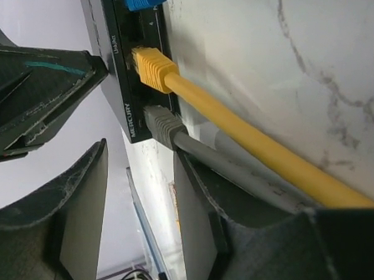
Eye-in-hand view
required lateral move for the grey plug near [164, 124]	Right
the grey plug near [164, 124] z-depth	13.6 cm
